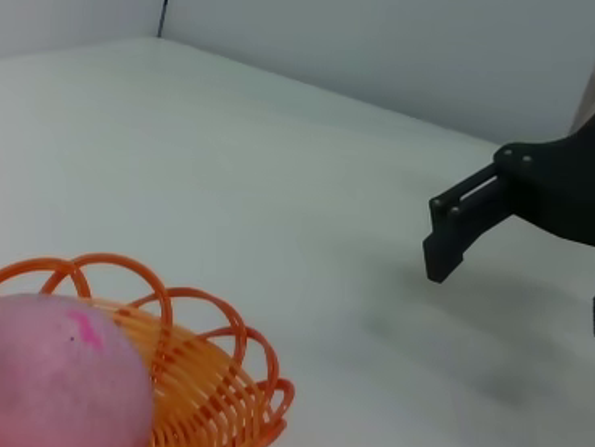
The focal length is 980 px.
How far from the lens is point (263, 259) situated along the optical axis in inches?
18.57

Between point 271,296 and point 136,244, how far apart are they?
0.225ft

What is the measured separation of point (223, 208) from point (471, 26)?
1.147 ft

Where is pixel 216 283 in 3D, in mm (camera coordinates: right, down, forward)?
(-36, 27, 434)

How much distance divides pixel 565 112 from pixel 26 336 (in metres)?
0.614

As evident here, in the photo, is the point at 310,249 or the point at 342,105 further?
the point at 342,105

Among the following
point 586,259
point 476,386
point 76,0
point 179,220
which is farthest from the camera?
point 76,0

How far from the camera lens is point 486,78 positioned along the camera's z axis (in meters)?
0.793

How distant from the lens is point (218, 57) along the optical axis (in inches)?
33.42

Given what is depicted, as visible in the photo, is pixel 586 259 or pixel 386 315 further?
pixel 586 259

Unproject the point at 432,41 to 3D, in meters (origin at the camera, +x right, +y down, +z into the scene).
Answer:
(0.108, -0.146, 0.795)

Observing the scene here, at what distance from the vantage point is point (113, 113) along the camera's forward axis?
2.050 feet

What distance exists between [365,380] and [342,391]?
0.016m

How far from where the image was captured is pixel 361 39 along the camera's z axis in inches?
31.91

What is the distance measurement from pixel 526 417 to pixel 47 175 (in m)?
0.263

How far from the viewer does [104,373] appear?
0.835 feet

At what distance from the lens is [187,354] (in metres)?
0.312

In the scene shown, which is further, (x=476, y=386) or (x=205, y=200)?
(x=205, y=200)

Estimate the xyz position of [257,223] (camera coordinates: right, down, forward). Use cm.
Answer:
(-2.1, 0.0, 51.2)

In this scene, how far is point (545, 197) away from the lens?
38.5cm

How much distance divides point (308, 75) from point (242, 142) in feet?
0.697

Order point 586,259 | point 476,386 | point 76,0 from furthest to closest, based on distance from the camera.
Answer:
point 76,0 > point 586,259 > point 476,386

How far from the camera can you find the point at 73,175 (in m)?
0.510
